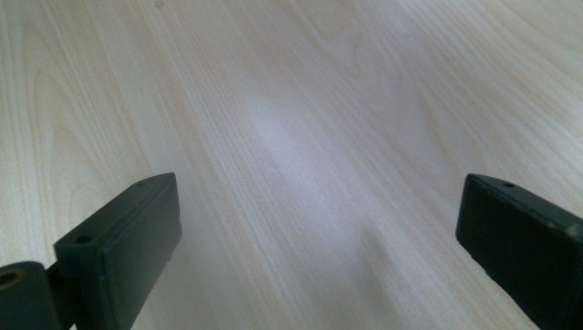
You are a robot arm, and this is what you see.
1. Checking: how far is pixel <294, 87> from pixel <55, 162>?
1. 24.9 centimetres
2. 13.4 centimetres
2. 13.4 centimetres
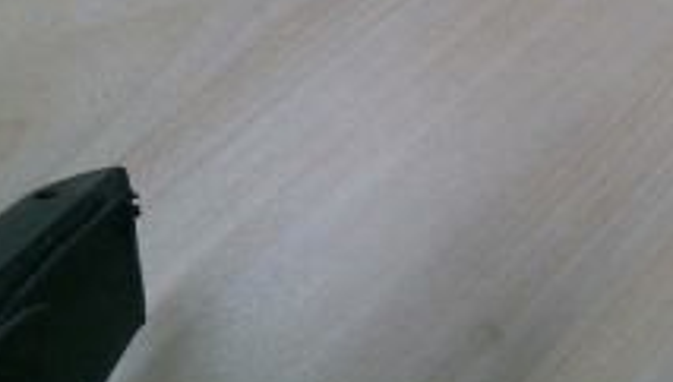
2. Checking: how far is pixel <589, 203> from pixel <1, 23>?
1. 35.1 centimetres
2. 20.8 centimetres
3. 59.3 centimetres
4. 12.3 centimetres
4. 12.3 centimetres
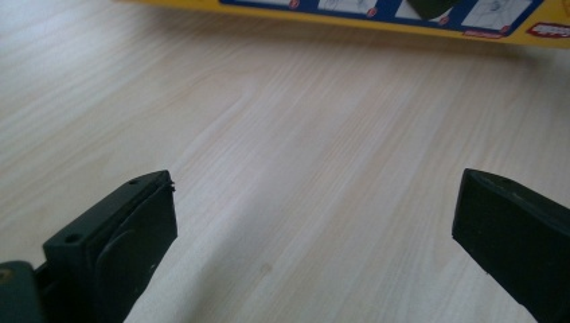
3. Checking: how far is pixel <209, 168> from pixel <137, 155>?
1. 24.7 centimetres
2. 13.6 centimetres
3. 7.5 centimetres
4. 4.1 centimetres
4. 4.1 centimetres
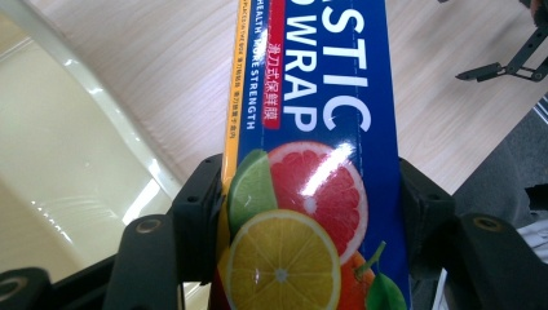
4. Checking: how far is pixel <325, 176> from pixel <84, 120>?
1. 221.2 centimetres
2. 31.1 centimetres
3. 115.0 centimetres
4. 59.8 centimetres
2. 31.1 centimetres
